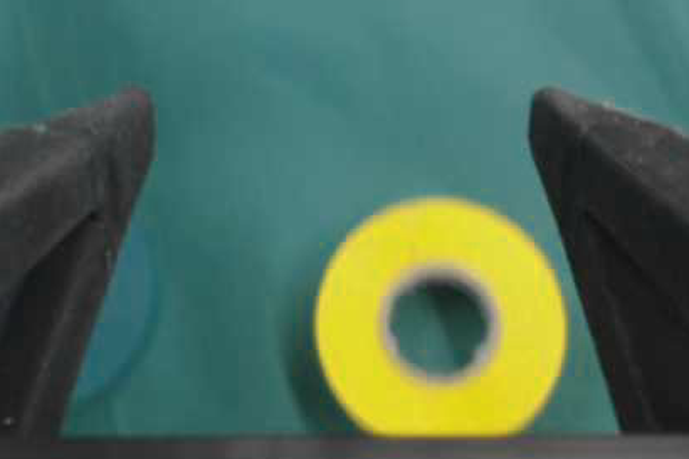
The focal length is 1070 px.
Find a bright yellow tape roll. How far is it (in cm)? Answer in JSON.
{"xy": [459, 241], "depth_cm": 33.5}
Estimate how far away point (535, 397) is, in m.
0.317
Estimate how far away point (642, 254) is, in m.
0.121
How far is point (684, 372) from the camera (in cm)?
12.7
